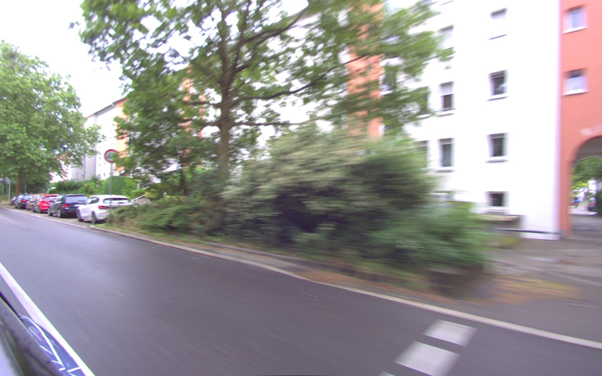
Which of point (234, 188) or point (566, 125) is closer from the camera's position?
point (234, 188)

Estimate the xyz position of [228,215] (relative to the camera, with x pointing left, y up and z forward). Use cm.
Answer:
(174, -71, 798)

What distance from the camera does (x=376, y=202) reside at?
544 cm

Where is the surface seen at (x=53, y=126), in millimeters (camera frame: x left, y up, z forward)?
(31176, 7568, 40144)

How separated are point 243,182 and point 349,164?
296 cm

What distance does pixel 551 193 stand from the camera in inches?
482

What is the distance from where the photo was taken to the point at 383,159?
17.4 ft

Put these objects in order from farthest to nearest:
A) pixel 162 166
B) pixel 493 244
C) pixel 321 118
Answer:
pixel 162 166 → pixel 321 118 → pixel 493 244

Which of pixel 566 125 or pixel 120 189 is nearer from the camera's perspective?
pixel 566 125

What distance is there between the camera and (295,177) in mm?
5884

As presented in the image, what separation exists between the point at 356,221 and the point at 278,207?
187cm

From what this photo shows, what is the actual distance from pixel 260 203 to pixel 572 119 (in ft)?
47.0

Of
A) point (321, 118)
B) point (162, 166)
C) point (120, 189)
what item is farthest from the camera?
point (120, 189)

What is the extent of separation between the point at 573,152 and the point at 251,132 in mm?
13660

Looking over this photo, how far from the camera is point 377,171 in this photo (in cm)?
585

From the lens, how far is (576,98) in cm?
1319

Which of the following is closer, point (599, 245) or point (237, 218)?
point (237, 218)

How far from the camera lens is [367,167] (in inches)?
217

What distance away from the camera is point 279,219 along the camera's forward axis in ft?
23.3

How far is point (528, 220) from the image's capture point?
12701mm

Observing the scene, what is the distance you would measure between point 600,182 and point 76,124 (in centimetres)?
5803

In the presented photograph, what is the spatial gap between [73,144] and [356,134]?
4382 centimetres

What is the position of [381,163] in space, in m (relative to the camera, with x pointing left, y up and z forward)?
(-1.48, 0.39, 5.44)
